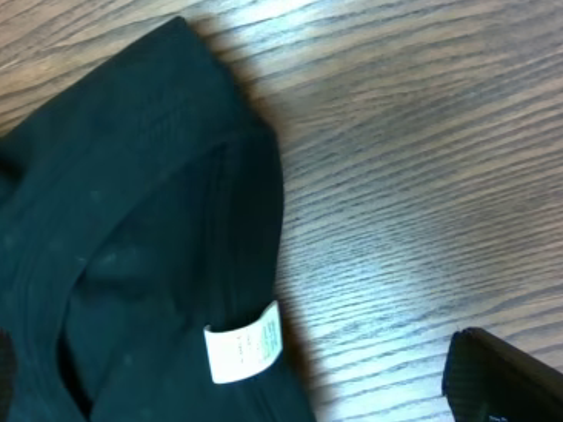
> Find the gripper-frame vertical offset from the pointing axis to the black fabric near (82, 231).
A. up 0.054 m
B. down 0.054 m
B. down 0.054 m
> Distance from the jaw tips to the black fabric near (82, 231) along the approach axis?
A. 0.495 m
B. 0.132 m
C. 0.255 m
B. 0.132 m
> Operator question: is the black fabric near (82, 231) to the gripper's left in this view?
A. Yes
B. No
A. Yes
